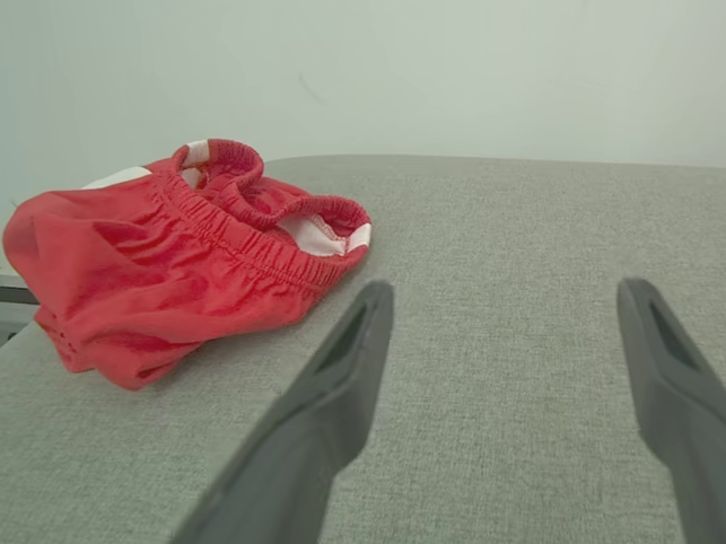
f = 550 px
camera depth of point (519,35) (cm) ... 56.8
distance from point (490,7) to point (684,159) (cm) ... 27.7
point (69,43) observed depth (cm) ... 75.9
